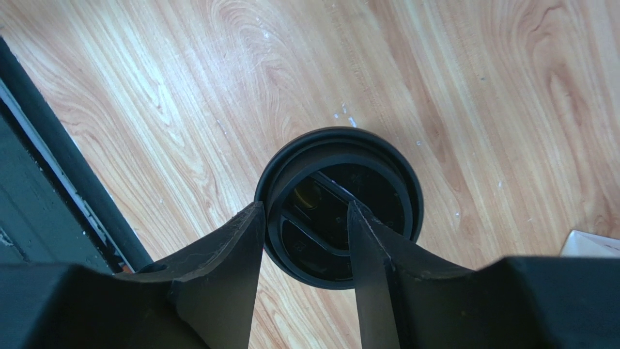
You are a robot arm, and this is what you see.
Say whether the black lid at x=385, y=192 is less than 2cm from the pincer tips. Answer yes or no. no
